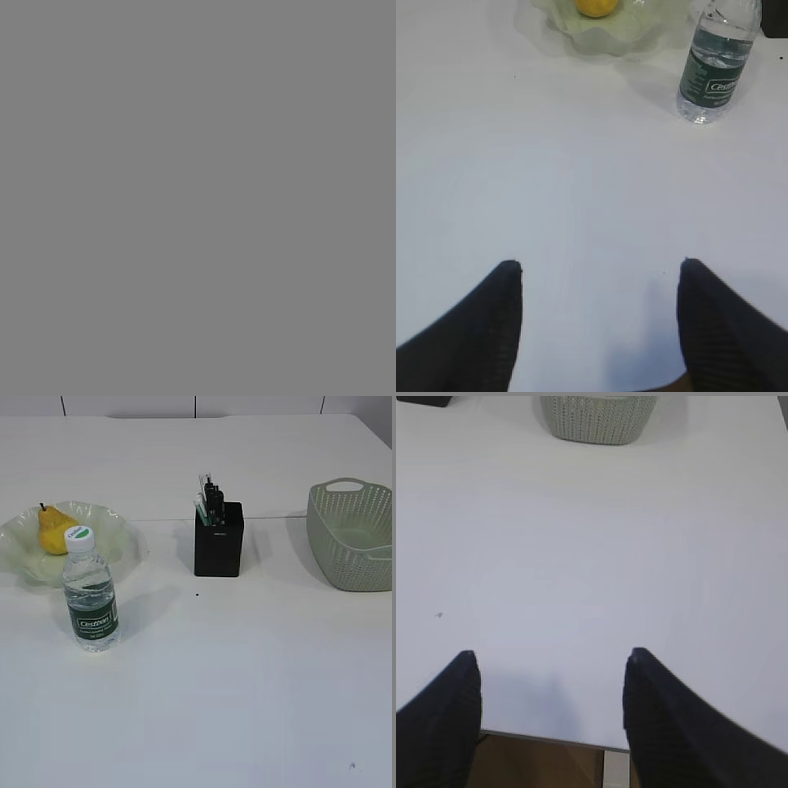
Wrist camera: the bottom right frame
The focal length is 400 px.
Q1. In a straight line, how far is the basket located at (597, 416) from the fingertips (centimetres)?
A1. Around 41.6 centimetres

